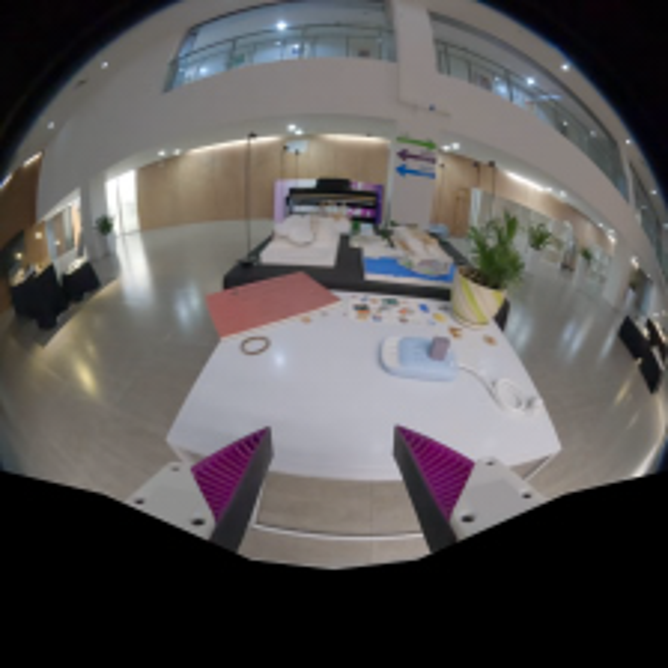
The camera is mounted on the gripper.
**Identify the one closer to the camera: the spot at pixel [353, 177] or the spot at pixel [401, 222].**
the spot at pixel [401, 222]

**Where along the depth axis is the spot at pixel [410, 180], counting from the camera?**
about 3.22 m

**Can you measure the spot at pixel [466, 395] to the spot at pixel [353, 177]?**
about 5.70 m

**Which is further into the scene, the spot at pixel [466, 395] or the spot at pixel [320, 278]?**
the spot at pixel [320, 278]

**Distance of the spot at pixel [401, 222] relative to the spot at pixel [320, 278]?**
about 3.21 m

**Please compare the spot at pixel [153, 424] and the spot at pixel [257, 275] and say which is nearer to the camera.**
the spot at pixel [257, 275]

